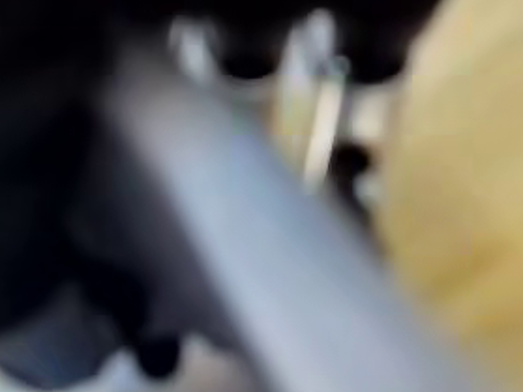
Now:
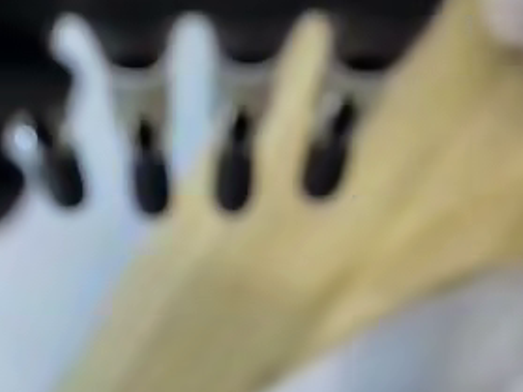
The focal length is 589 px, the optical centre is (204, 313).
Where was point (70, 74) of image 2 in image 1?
on the gripper
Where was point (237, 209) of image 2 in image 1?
moved
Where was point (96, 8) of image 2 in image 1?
on the gripper
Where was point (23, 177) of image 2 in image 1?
on the gripper
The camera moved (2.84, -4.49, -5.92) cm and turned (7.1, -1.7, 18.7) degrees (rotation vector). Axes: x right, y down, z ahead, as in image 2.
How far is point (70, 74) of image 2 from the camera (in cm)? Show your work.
In image 1: it moves with the camera, so can't triangulate
Depth by eye ~ 6.3 cm
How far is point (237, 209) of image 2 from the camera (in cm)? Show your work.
In image 1: it moved, so can't triangulate
Depth by eye ~ 14.2 cm
